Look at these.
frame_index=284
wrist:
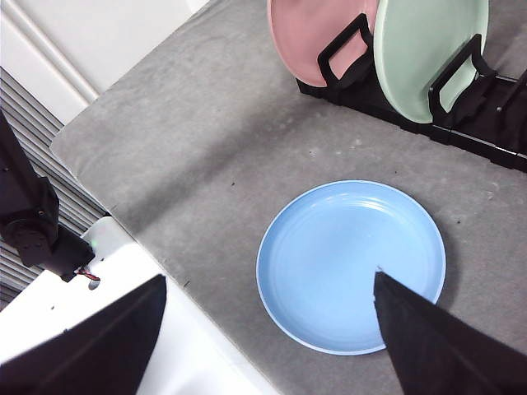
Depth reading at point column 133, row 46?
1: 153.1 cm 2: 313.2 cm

1

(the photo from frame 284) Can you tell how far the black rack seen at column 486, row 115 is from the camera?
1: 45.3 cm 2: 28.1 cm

1

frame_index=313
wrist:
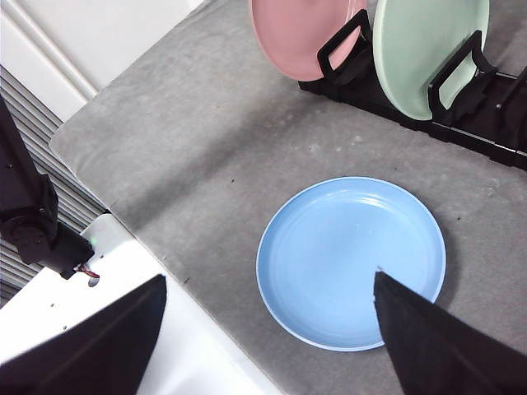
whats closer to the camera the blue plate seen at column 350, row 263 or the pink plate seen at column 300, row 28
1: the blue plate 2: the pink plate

1

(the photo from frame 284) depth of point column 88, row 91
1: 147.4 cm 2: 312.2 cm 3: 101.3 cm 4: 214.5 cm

1

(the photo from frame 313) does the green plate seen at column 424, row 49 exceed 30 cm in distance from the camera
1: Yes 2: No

1

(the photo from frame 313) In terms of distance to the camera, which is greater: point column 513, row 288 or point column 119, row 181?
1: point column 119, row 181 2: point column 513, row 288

1

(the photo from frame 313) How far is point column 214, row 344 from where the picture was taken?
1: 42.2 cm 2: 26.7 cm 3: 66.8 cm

1

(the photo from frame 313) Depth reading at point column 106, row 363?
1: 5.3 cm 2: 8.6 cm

2

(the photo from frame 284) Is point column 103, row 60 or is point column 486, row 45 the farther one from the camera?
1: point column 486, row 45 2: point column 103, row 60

2

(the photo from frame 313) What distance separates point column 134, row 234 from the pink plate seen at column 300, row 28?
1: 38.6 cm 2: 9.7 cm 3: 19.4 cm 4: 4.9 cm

1

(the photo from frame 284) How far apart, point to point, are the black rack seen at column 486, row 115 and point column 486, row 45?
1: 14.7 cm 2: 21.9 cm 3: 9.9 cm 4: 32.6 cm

1

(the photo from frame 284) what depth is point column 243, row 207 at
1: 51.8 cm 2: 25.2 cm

1

